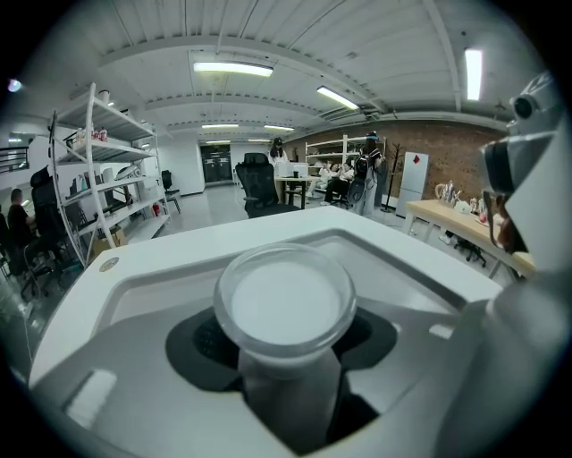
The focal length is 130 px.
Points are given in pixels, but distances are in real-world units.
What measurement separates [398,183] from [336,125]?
2.246m

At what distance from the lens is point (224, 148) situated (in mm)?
4390

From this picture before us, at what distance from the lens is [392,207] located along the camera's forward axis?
239.3cm

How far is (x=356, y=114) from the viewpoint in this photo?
218.3 centimetres

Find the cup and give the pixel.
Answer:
(284,304)

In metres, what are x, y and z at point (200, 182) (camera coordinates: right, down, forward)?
(-3.004, -1.626, 4.181)

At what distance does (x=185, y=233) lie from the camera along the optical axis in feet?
0.687

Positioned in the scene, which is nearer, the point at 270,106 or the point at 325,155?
the point at 270,106

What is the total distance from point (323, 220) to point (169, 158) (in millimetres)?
5360

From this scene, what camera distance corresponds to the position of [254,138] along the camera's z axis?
4.266m

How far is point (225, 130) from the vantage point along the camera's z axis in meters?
3.801

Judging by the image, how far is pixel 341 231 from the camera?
188mm

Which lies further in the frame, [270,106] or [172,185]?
[172,185]

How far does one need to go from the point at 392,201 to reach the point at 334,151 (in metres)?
1.966

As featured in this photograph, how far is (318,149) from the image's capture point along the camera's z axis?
11.903 feet

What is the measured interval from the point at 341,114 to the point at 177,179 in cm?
513.5

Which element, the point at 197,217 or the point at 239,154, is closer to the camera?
the point at 197,217

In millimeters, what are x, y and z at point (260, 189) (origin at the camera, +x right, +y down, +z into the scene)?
(-237, -366, 1233)
